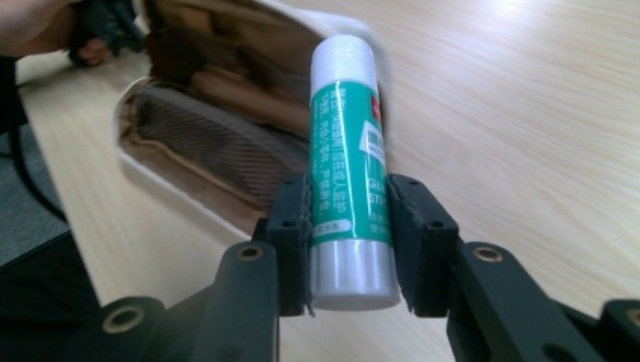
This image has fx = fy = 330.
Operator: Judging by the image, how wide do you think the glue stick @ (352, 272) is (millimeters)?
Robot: around 23mm
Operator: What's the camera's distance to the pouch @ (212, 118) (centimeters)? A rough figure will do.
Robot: around 22cm
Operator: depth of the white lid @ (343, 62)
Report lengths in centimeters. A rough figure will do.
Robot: around 14cm
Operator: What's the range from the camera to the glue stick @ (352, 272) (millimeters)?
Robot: around 81mm
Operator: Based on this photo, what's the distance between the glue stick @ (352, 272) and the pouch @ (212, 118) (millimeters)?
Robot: around 174mm
